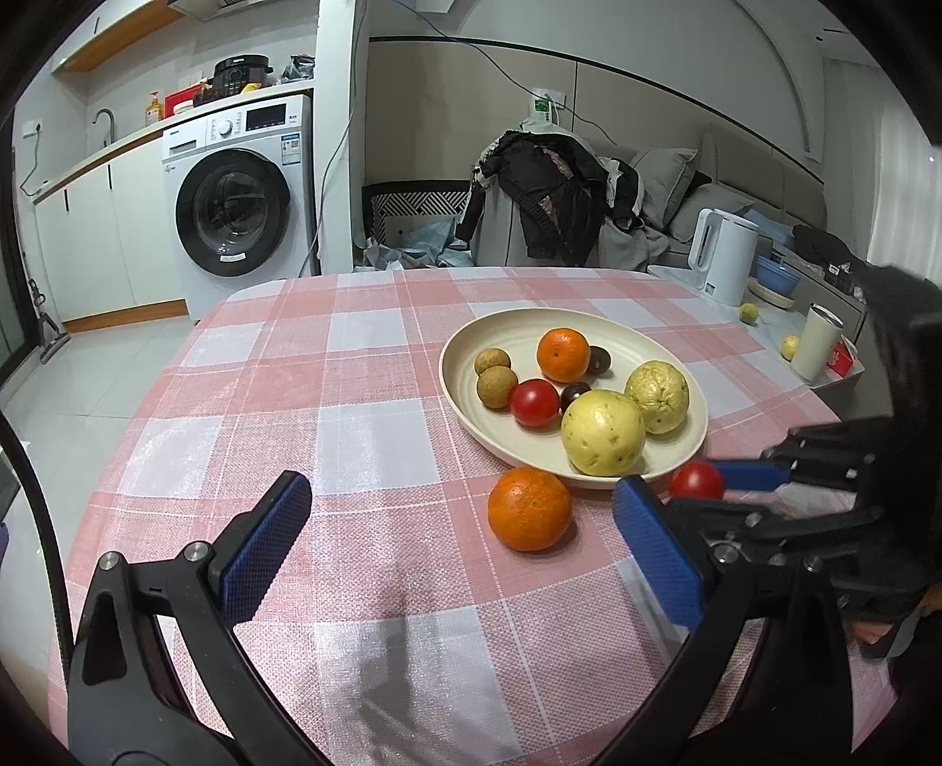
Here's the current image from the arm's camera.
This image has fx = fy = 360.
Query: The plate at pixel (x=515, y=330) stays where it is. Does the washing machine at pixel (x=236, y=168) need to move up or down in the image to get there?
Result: down
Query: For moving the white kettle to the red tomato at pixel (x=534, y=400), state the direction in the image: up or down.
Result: down
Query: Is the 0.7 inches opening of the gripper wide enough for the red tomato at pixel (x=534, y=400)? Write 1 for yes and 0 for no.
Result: 0
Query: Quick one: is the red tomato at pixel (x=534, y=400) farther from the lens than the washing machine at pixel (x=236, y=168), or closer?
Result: closer
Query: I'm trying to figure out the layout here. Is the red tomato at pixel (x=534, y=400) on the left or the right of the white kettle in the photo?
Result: left
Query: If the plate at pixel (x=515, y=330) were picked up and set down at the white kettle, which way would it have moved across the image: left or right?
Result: right
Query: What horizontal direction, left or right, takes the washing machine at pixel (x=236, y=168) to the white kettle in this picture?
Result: right
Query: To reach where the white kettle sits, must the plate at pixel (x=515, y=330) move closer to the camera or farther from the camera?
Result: farther
